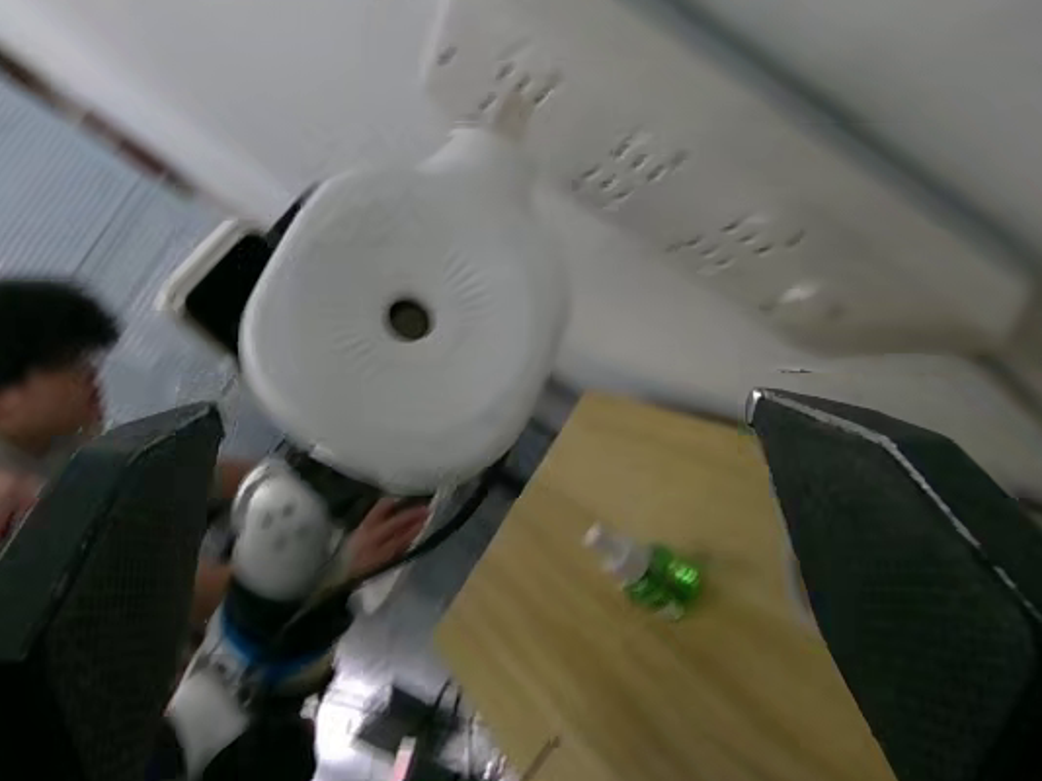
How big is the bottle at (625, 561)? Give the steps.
Physical span ≈ 8.0 cm
Edges: (584, 541), (696, 597)
Apparent span = √((696 - 584)² + (597 - 541)²) = 125 px
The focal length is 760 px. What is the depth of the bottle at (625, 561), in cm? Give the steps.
Depth = focal length × physical span / apparent span = 760 × 8.0 / 125 = 48.6 cm
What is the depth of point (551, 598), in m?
0.616
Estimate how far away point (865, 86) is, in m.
0.170
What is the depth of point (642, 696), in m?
0.474
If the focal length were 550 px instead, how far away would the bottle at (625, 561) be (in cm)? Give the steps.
Depth = focal length × physical span / apparent span = 550 × 8.0 / 125 = 35.2 cm
